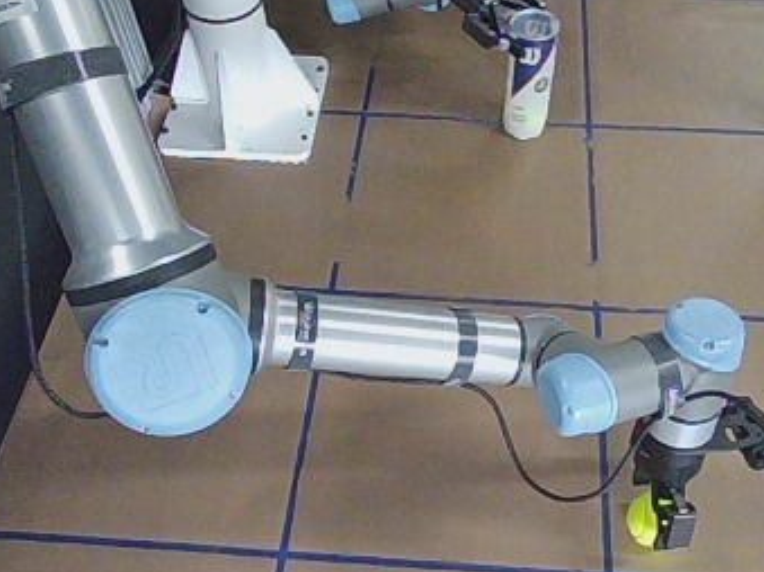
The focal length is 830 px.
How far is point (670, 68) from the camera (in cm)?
156.3
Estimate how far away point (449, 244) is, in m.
1.31
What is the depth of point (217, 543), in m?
1.03
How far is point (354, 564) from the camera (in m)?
1.01
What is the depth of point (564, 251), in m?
1.30
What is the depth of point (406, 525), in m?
1.05
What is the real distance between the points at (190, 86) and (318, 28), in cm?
31.1
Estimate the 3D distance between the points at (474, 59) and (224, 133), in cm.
49.1
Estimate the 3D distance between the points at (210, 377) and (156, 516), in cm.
50.8
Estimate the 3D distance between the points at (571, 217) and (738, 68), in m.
0.51
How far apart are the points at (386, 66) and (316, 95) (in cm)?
17.2
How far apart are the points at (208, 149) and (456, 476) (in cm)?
72.3
